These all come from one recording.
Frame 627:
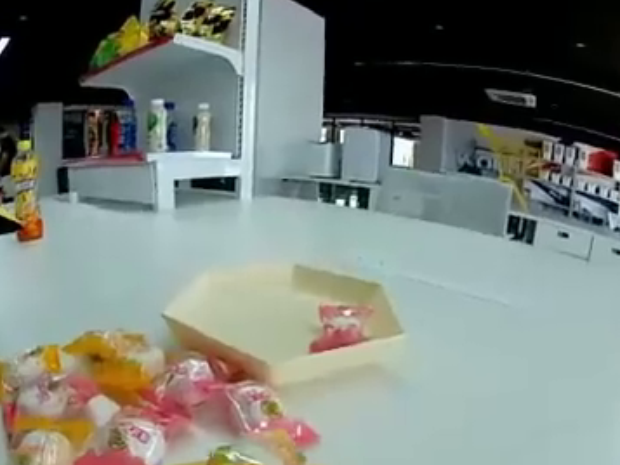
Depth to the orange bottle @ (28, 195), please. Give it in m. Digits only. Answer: 0.594
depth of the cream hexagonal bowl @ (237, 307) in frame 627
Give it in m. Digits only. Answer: 0.357
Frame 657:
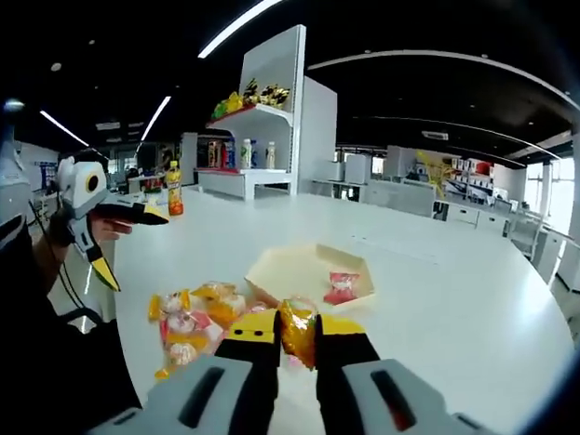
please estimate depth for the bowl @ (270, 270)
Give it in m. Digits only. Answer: 0.347
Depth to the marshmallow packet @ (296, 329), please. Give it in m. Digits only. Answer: 0.090
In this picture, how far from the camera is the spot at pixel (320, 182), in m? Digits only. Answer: 3.004
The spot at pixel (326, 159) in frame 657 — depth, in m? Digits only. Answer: 3.330
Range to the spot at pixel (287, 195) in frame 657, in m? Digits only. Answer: 1.269
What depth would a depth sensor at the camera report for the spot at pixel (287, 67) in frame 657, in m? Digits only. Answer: 1.075
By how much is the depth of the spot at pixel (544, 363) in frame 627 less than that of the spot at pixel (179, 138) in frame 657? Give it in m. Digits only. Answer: 5.094
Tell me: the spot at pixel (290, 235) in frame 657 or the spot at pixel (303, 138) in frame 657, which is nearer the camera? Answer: spot at pixel (290, 235) in frame 657
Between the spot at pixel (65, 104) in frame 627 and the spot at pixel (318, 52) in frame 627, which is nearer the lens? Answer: spot at pixel (318, 52) in frame 627
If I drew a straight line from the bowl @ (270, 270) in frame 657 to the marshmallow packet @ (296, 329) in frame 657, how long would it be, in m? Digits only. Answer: 0.262
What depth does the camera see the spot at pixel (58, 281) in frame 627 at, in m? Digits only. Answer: 0.402
